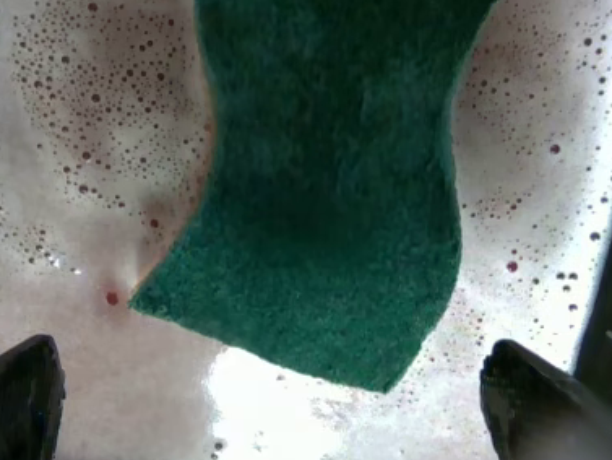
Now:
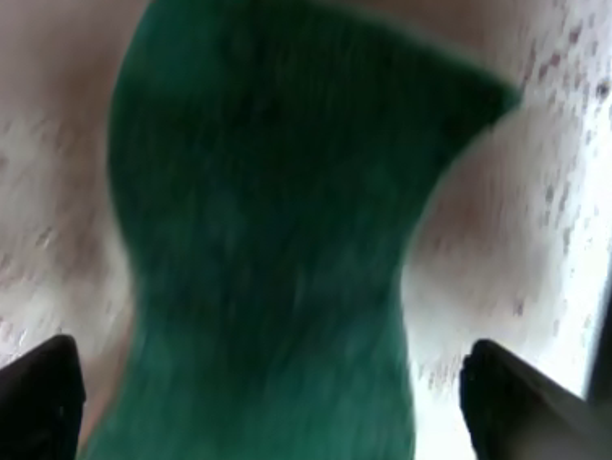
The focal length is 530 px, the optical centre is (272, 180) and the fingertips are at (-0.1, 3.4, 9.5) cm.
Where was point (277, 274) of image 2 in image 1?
[348, 82]
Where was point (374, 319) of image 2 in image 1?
[430, 135]
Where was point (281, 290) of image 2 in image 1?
[351, 97]
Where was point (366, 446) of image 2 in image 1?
[419, 248]
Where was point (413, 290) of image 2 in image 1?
[460, 127]
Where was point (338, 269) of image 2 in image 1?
[400, 83]
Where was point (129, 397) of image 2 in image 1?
[210, 205]
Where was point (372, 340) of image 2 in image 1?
[427, 155]
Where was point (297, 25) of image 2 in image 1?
out of view
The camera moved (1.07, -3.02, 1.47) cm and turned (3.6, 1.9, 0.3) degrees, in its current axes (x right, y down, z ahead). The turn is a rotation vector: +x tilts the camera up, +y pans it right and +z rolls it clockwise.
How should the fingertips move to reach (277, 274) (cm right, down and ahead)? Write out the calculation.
Match in image 1: (348, 82)
Lens distortion: small
Without the rotation = (348, 82) rotated by (-3.6, -1.9, -0.3) degrees = (329, 116)
Parallax in y = 116 - 274 = -158 px
Pixels from centre = 116 - 180 = -64 px
Depth = (focal length * move down - pixels from centre * move ahead) / parallax = (530 * (-3.02) - (-64) * 1.47) / (-158) = (-1600.6 - (-94.08)) / (-158) = -1506.52 / (-158) = 9.5 cm
Right of the camera = (x - centre x) * depth / focal length = (277 - 272) * 9.5 / 530 = 0.1 cm
Down from the camera = (y - centre y) * depth / focal length = (274 - 180) * 9.5 / 530 = 1.7 cm
From the fingertips = (right, down, depth) - fingertips = (0.1, 1.7, 9.5) - (-0.1, 3.4, 9.5) = (0.2, -1.7, 0.0) cm
Between the fingers? maybe
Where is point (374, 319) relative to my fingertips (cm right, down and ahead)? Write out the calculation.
Match in image 1: (430, 135)
Lens distortion: small
Without the rotation = (430, 135) rotated by (-3.6, -1.9, -0.3) degrees = (410, 168)
Parallax in y = 168 - 319 = -151 px
Pixels from centre = 168 - 180 = -12 px
Depth = (focal length * move down - pixels from centre * move ahead) / parallax = (530 * (-3.02) - (-12) * 1.47) / (-151) = (-1600.6 - (-17.64)) / (-151) = -1582.96 / (-151) = 10.5 cm
Right of the camera = (x - centre x) * depth / focal length = (374 - 272) * 10.5 / 530 = 2.0 cm
Down from the camera = (y - centre y) * depth / focal length = (319 - 180) * 10.5 / 530 = 2.8 cm
From the fingertips = (right, down, depth) - fingertips = (2.0, 2.8, 10.5) - (-0.1, 3.4, 9.5) = (2.1, -0.6, 1.0) cm
Between the fingers? maybe
